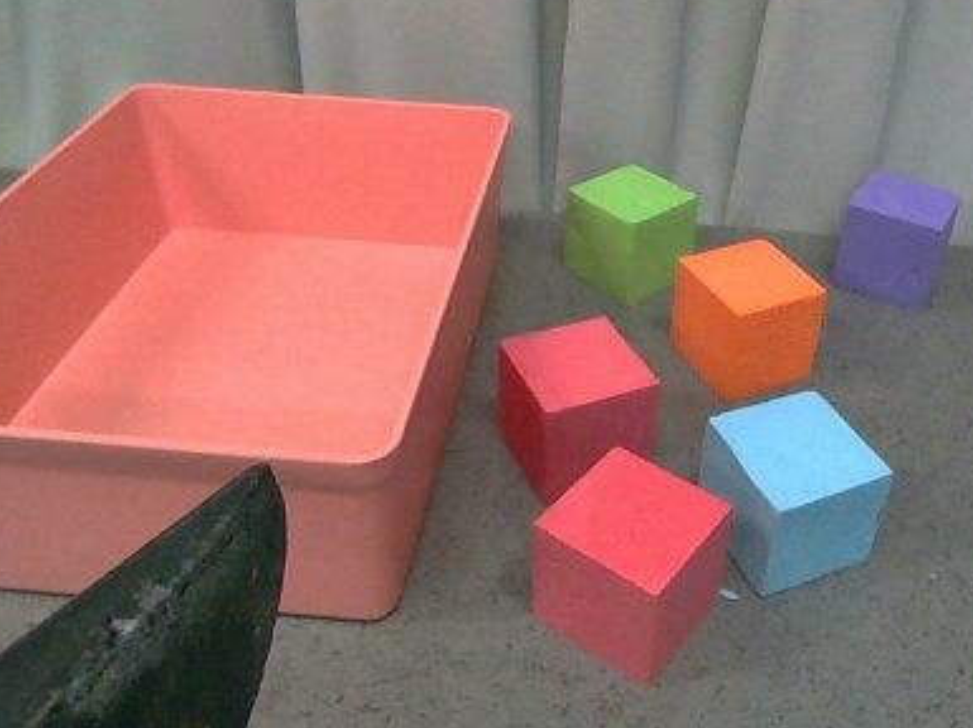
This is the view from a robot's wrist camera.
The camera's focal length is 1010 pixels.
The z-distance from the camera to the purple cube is 63 centimeters.
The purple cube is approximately 6 centimeters in width.
